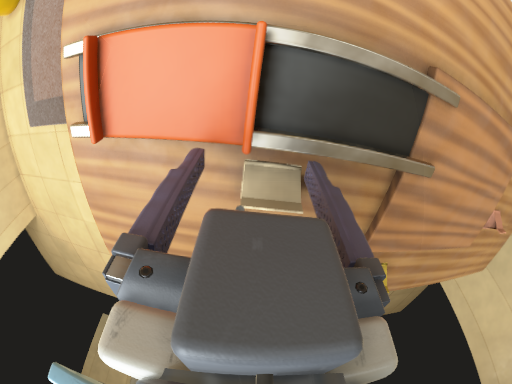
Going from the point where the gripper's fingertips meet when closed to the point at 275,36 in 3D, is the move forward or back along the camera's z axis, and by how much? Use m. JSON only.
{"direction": "back", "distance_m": 0.036}

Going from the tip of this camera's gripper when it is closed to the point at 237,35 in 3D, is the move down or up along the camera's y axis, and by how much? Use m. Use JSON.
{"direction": "up", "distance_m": 0.090}

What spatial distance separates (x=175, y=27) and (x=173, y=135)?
0.090 meters

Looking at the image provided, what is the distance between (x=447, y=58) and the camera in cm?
13.7

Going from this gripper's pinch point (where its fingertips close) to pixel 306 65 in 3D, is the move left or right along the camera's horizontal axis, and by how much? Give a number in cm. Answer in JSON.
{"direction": "right", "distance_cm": 4.2}

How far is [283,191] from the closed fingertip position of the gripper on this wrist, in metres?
0.053

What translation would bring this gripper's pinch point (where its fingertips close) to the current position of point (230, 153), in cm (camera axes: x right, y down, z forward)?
(-2.6, -1.7, 4.7)

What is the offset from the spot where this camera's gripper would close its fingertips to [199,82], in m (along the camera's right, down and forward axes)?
(-0.043, -0.061, -0.022)

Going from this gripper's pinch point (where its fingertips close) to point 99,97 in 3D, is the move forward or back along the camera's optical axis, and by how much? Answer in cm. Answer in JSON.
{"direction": "back", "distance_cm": 2.2}

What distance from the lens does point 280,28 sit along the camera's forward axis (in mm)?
128

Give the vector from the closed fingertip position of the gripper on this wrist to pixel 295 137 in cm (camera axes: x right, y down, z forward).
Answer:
(3.4, -2.4, 1.1)

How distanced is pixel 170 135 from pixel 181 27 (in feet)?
0.297

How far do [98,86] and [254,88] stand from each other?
0.142m

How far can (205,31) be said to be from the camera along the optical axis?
12.3 cm

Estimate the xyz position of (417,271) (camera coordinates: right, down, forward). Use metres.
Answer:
(0.347, 0.171, 0.347)

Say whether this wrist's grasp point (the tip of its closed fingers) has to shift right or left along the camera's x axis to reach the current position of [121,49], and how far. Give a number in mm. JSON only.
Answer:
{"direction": "left", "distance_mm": 110}

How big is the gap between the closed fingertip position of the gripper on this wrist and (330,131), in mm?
80

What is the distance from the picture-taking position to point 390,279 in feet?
1.158

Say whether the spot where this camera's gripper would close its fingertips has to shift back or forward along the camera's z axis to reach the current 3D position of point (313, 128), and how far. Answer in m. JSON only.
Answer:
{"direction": "forward", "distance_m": 0.019}

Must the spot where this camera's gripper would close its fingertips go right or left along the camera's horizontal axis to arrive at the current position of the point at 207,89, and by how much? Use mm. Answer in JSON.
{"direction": "left", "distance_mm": 37}
